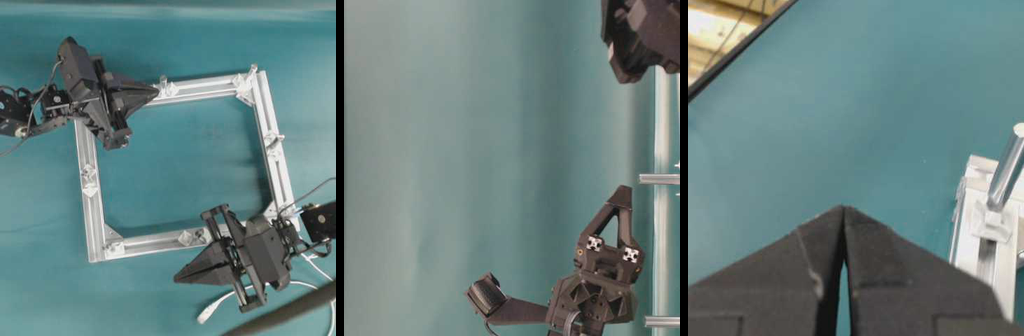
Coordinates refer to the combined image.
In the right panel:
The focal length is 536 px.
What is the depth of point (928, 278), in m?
0.09
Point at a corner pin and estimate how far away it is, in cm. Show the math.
Position in the image: (1008, 170)
Opposite edges: (998, 161), (1020, 171)
Span in pixels = sqrt((1020 - 998)**2 + (171 - 161)**2) = 24 px
Real span ~ 1.2 cm
Distance from the camera = focal length * real span / span in pixels = 536 * 1.2 / 24 = 26.8 cm
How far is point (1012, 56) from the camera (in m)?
0.44
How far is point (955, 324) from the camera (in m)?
0.08
